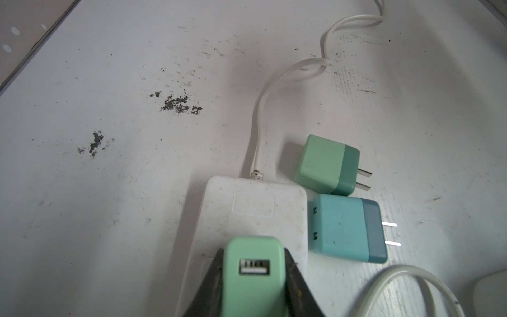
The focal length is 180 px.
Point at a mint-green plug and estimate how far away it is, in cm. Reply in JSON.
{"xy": [252, 274], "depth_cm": 7.3}
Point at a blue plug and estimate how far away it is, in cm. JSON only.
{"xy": [348, 230], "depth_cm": 12.6}
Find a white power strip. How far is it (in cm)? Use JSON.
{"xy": [247, 214], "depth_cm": 12.7}
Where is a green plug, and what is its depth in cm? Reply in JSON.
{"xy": [326, 164], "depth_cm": 15.0}
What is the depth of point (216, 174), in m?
0.172
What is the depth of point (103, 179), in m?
0.169
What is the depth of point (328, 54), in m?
0.250
